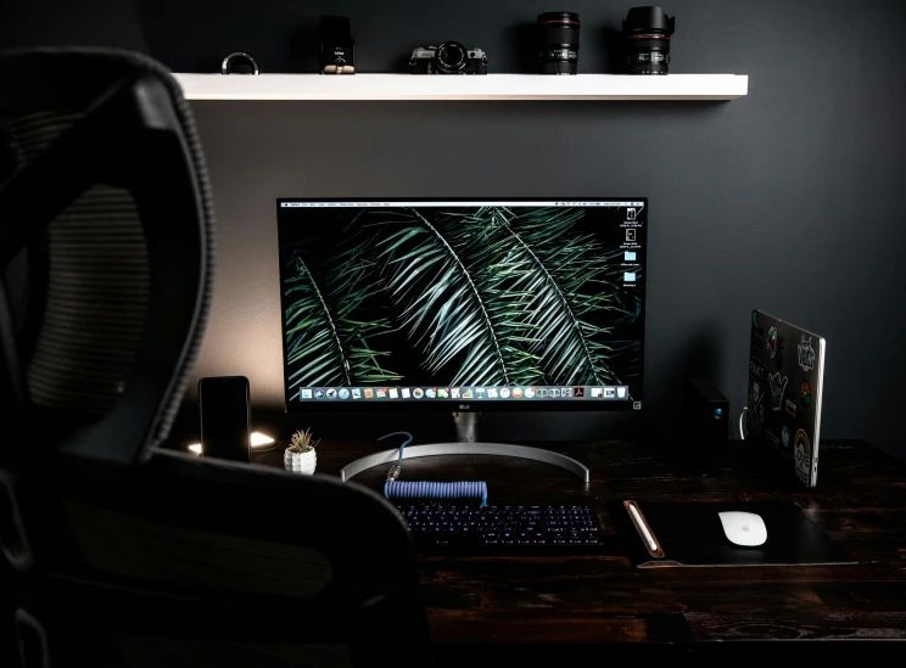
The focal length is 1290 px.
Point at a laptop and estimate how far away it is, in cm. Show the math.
Location: (786, 393)
Edges: (776, 316), (799, 481)
Apparent size = √((799 - 776)² + (481 - 316)²) = 167 px
Physical size ≈ 26.6 cm
Depth = focal length × physical size / apparent size = 1290 × 26.6 / 167 = 205.5 cm
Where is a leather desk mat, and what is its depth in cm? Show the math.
Location: (710, 538)
Edges: (618, 528), (846, 550)
Apparent size = √((846 - 618)² + (550 - 528)²) = 229 px
Physical size ≈ 32.9 cm
Depth = focal length × physical size / apparent size = 1290 × 32.9 / 229 = 185.3 cm
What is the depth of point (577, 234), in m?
2.054
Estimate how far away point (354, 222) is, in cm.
205.9
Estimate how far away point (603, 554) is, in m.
1.813
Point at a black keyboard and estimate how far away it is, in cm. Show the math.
Location: (503, 528)
Edges: (403, 518), (600, 531)
Apparent size = √((600 - 403)² + (531 - 518)²) = 197 px
Physical size ≈ 28.2 cm
Depth = focal length × physical size / apparent size = 1290 × 28.2 / 197 = 184.7 cm
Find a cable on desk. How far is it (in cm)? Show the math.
Location: (428, 486)
Edges: (387, 471), (486, 499)
Apparent size = √((486 - 387)² + (499 - 471)²) = 103 px
Physical size ≈ 15.8 cm
Depth = focal length × physical size / apparent size = 1290 × 15.8 / 103 = 197.9 cm
